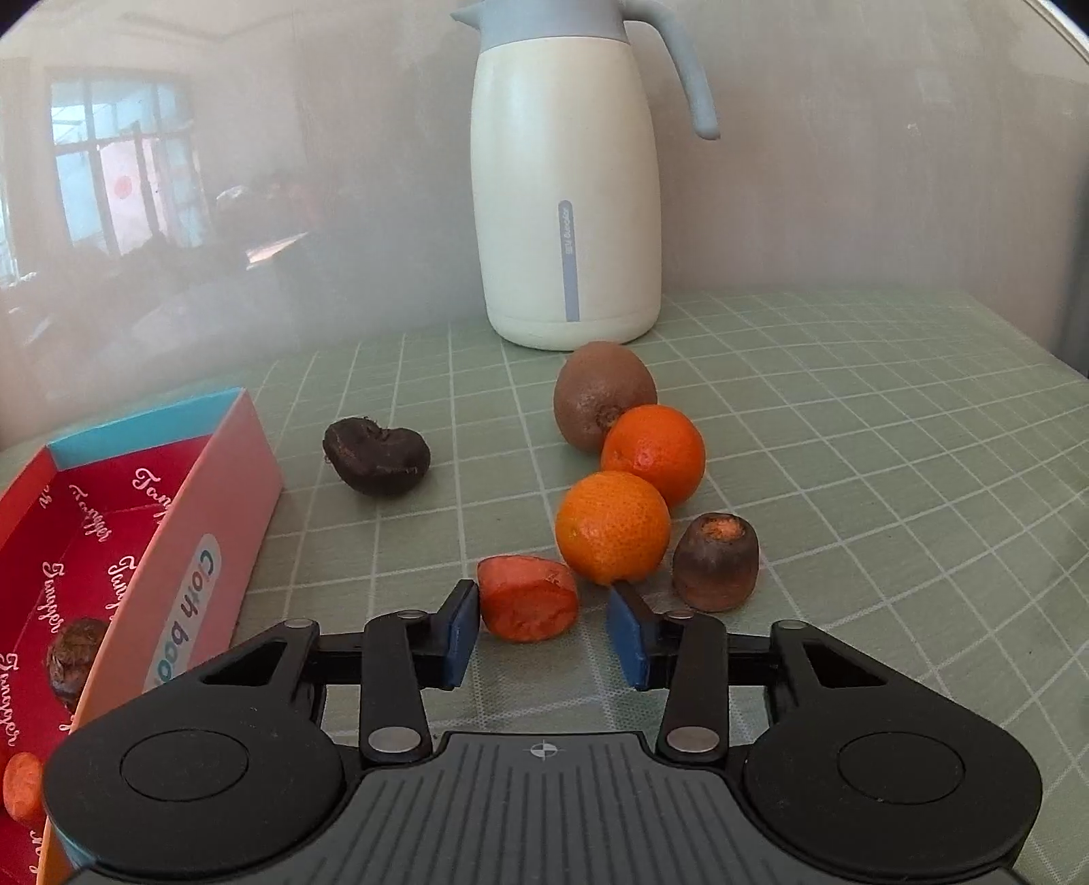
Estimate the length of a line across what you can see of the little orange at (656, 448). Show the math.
True span ≈ 3.8 cm
Edge pixels: (613, 425), (703, 474)
Span in the image = √((703 − 613)² + (474 − 425)²) = 102 px
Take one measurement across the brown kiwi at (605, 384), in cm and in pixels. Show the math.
True span ≈ 4.7 cm
Edge pixels: (557, 426), (637, 357)
Span in the image = √((637 − 557)² + (426 − 357)²) = 106 px
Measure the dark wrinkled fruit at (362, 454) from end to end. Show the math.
True span ≈ 4.8 cm
Edge pixels: (322, 444), (426, 472)
Span in the image = √((426 − 322)² + (472 − 444)²) = 108 px
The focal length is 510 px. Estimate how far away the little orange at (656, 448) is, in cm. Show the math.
Distance from the camera = focal length × true span / span in the image = 510 × 3.8 / 102 = 19.0 cm
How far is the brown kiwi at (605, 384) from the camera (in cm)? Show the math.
Distance from the camera = focal length × true span / span in the image = 510 × 4.7 / 106 = 22.6 cm
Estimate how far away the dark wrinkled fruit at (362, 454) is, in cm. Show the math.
Distance from the camera = focal length × true span / span in the image = 510 × 4.8 / 108 = 22.7 cm
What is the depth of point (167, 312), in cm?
36.1
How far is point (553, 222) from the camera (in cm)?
27.4
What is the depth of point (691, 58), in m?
0.234
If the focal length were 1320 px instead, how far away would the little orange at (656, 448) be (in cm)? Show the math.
Distance from the camera = focal length × true span / span in the image = 1320 × 3.8 / 102 = 49.2 cm
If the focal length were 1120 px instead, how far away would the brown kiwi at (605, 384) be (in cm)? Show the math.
Distance from the camera = focal length × true span / span in the image = 1120 × 4.7 / 106 = 49.7 cm
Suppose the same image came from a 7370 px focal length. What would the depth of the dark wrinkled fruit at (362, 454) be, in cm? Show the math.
Distance from the camera = focal length × true span / span in the image = 7370 × 4.8 / 108 = 327.6 cm
